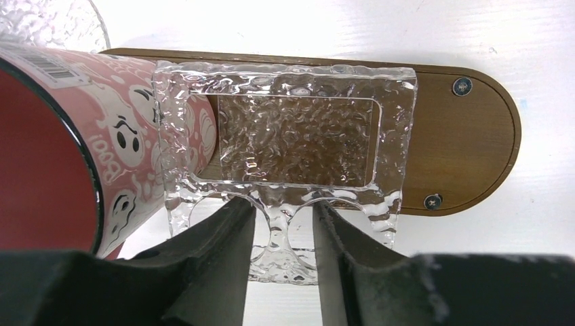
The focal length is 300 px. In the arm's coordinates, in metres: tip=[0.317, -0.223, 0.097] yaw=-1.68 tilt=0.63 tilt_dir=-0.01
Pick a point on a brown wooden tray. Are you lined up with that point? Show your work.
Brown wooden tray: pixel (466, 132)
Where the gripper would land if lowered straight down: (282, 198)
Gap right in the image ≈ 0.113 m
Gap up in the image ≈ 0.027 m
Image right, in the arm's axes = (cos(yaw), sin(yaw)) = (cos(-1.68), sin(-1.68)) = (-0.109, -0.994)
Image up, in the arm's axes = (-sin(yaw), cos(yaw)) = (0.994, -0.109)
Move = gap right × image right + gap up × image up = 0.113 × (-0.109, -0.994) + 0.027 × (0.994, -0.109) = (0.015, -0.115) m
Goal = tip + move = (0.317, -0.223) + (0.015, -0.115) = (0.332, -0.338) m
Distance to move = √(0.015² + (-0.115)²) = 0.116 m
Lined up (within 0.02 m)? 0.116 ≥ 0.02, so no
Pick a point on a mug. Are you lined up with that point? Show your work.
Mug: pixel (106, 164)
Where the gripper would land if lowered straight down: (282, 198)
Gap right in the image ≈ -0.050 m
Gap up in the image ≈ 0.032 m
Image right, in the arm's axes = (cos(yaw), sin(yaw)) = (cos(-1.68), sin(-1.68)) = (-0.109, -0.994)
Image up, in the arm's axes = (-sin(yaw), cos(yaw)) = (0.994, -0.109)
Move = gap right × image right + gap up × image up = -0.050 × (-0.109, -0.994) + 0.032 × (0.994, -0.109) = (0.037, 0.046) m
Goal = tip + move = (0.317, -0.223) + (0.037, 0.046) = (0.354, -0.177) m
Distance to move = √(0.037² + 0.046²) = 0.059 m
Lined up (within 0.02 m)? 0.059 ≥ 0.02, so no
